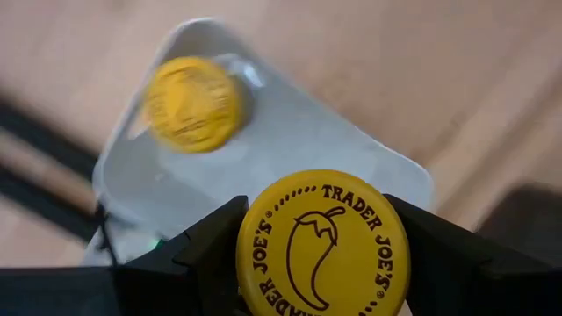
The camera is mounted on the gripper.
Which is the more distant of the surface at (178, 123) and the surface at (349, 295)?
The surface at (178, 123).
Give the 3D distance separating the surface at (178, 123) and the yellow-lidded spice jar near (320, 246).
About 9.8 cm.
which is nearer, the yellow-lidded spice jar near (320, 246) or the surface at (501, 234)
The yellow-lidded spice jar near (320, 246).
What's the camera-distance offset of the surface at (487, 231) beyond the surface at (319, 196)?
About 19.7 cm.
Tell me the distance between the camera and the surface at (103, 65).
About 23.7 cm.
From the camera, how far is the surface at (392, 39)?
About 24.2 cm.
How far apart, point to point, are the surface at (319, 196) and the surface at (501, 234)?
About 27.1 cm.
